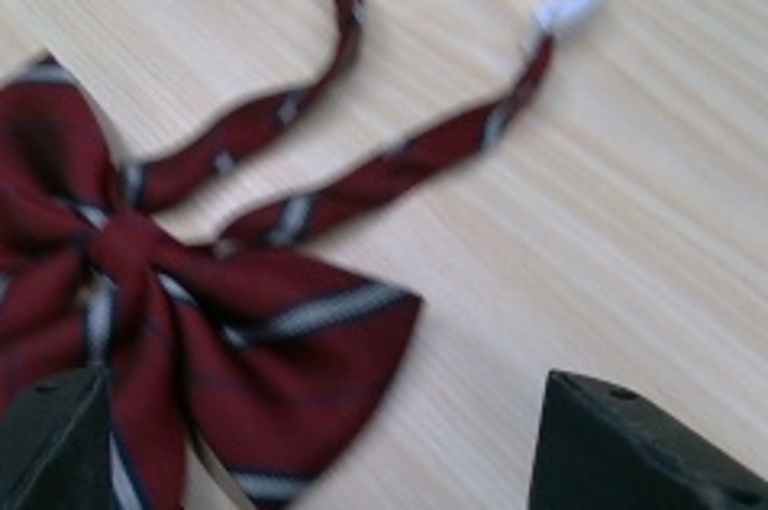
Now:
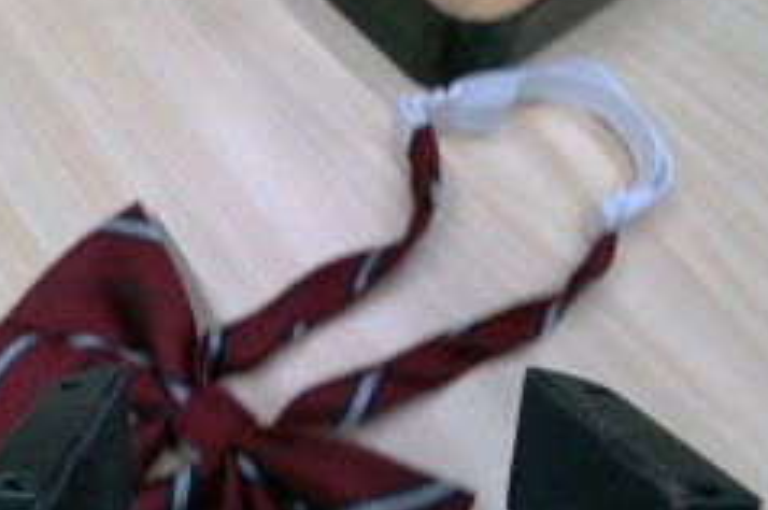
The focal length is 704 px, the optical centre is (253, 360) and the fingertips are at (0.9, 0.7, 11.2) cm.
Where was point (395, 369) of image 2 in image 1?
[331, 191]
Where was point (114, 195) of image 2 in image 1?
[24, 54]
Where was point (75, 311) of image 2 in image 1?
out of view
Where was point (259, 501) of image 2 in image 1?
[188, 321]
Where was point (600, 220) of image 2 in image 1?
[534, 30]
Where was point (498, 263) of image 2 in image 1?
[429, 86]
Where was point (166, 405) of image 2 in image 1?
[80, 232]
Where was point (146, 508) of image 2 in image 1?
[63, 338]
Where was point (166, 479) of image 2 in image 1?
[83, 308]
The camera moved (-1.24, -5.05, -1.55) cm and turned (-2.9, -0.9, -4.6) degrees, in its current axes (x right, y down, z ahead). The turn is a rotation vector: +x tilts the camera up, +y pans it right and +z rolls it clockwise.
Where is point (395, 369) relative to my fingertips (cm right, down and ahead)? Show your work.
Same point in image 1: (331, 191)
Lens distortion: small
Without the rotation = (331, 191) rotated by (2.9, 0.9, 4.6) degrees = (358, 160)
Disparity in y = 160 - 369 = -209 px
Pixels from centre = 160 - 360 = -200 px
Depth = (focal length * move down - pixels from centre * move ahead) / disparity = (704 * (-5.05) - (-200) * (-1.55)) / (-209) = (-3555.2 - 310) / (-209) = -3865.2 / (-209) = 18.5 cm
Right of the camera = (x - centre x) * depth / focal length = (395 - 253) * 18.5 / 704 = 3.7 cm
Down from the camera = (y - centre y) * depth / focal length = (369 - 360) * 18.5 / 704 = 0.2 cm
Offset = (right, down, depth) - fingertips = (3.7, 0.2, 18.5) - (0.9, 0.7, 11.2) = (2.8, -0.5, 7.3) cm
Between the fingers? no
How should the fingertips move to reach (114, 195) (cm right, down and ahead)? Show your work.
Same point in image 1: (24, 54)
Lens distortion: small
Without the rotation = (24, 54) rotated by (2.9, 0.9, 4.6) degrees = (58, -5)
Disparity in y = -5 - 195 = -200 px
Pixels from centre = -5 - 360 = -365 px
Depth = (focal length * move down - pixels from centre * move ahead) / disparity = (704 * (-5.05) - (-365) * (-1.55)) / (-200) = (-3555.2 - 565.75) / (-200) = -4120.95 / (-200) = 20.6 cm
Right of the camera = (x - centre x) * depth / focal length = (114 - 253) * 20.6 / 704 = -4.1 cm
Down from the camera = (y - centre y) * depth / focal length = (195 - 360) * 20.6 / 704 = -4.8 cm
Offset = (right, down, depth) - fingertips = (-4.1, -4.8, 20.6) - (0.9, 0.7, 11.2) = (-5.0, -5.5, 9.4) cm
Between the fingers? no
